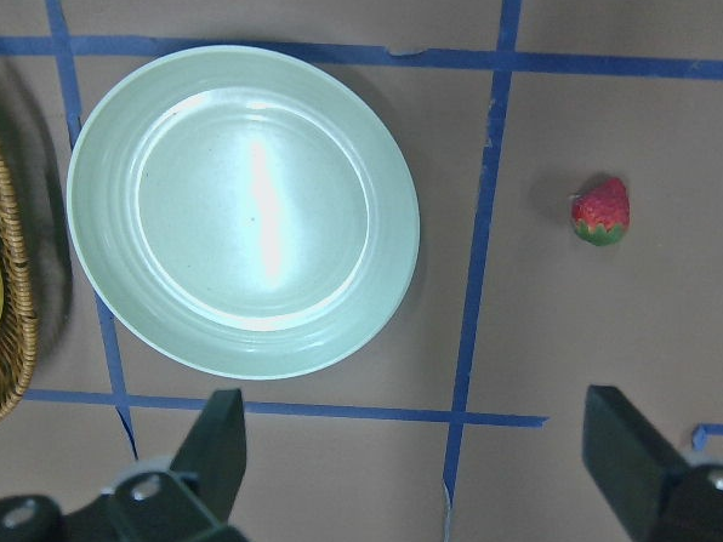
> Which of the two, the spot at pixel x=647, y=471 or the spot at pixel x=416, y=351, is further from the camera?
the spot at pixel x=416, y=351
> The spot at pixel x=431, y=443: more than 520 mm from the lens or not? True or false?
false
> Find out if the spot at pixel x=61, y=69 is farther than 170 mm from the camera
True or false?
true
